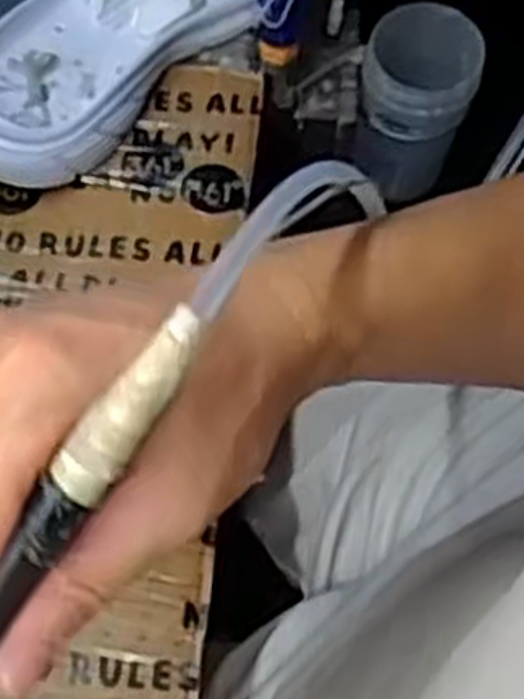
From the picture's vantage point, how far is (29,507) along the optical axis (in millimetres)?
259

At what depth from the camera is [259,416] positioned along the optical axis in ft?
0.98

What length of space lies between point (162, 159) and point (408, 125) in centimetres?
18.4

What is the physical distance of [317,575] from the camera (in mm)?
681

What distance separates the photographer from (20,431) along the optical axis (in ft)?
0.84

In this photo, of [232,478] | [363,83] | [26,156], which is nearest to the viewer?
[232,478]

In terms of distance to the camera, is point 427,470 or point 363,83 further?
point 363,83

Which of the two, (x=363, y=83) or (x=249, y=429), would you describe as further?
(x=363, y=83)

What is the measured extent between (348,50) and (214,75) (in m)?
0.11

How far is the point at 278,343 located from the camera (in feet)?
0.99

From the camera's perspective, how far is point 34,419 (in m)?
0.26

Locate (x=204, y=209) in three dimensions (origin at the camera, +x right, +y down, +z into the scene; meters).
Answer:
(-0.031, -0.074, 0.608)

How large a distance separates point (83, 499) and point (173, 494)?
2.9cm

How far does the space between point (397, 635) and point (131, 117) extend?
0.32 m

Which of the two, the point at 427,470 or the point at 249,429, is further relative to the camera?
the point at 427,470

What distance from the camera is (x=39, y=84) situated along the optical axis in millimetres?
610

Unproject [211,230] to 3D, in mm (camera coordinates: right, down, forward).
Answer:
(-27, -63, 604)

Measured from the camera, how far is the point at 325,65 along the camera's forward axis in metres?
0.71

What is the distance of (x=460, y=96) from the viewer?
717mm

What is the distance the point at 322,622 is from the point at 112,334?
0.35 m

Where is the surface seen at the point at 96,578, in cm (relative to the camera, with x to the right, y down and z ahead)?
(-4.0, 5.5, 27.5)

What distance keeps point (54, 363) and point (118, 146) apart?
367mm

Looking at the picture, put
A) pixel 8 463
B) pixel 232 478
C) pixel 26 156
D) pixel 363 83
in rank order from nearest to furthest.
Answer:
pixel 8 463, pixel 232 478, pixel 26 156, pixel 363 83
